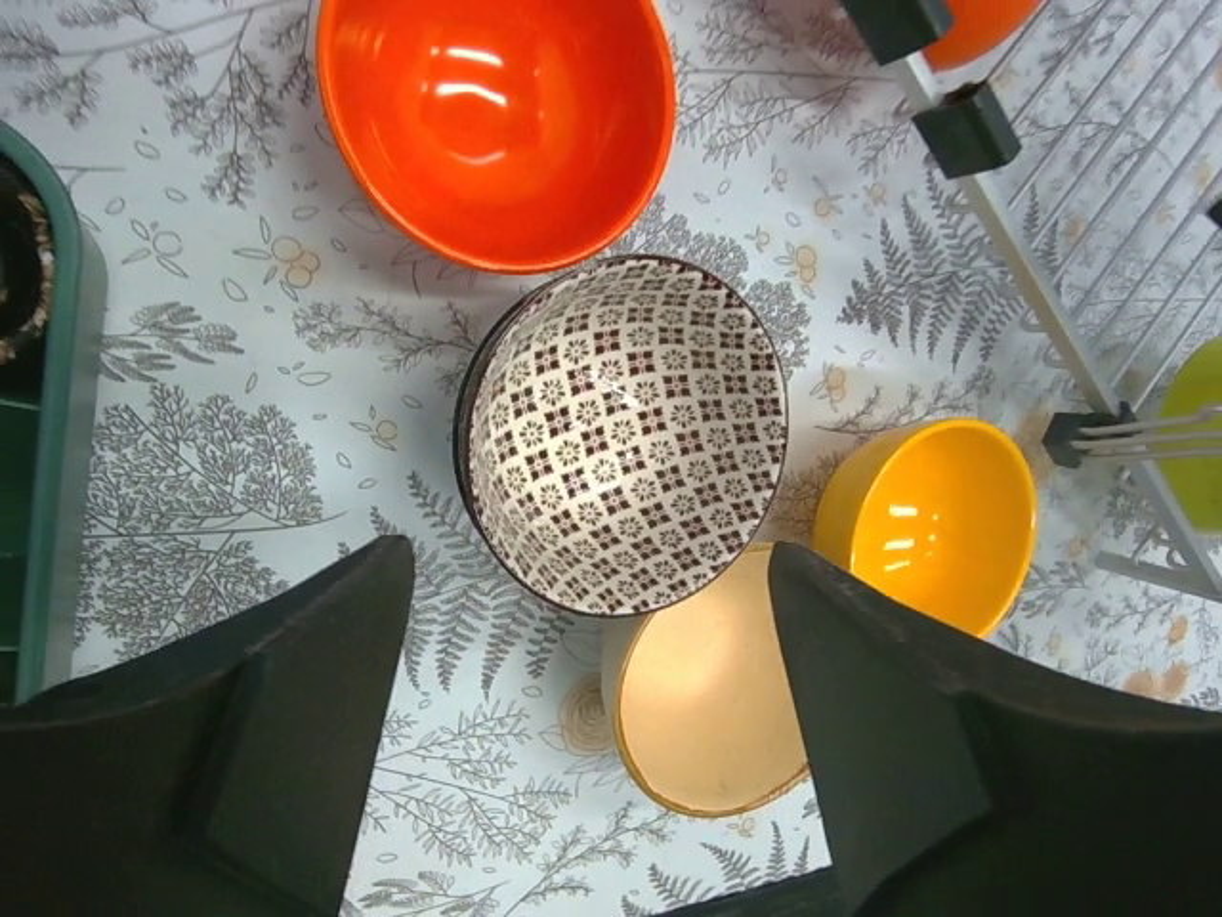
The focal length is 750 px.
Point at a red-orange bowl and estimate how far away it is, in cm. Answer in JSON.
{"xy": [506, 125], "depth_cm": 25.3}
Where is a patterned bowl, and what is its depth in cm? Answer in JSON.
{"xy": [621, 430], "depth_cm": 29.0}
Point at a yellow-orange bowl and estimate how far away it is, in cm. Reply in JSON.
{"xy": [927, 514], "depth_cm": 36.4}
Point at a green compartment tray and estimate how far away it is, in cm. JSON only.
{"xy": [44, 411], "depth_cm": 16.9}
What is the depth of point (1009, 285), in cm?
39.6
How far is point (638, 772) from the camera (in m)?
0.28
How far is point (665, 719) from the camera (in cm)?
32.6
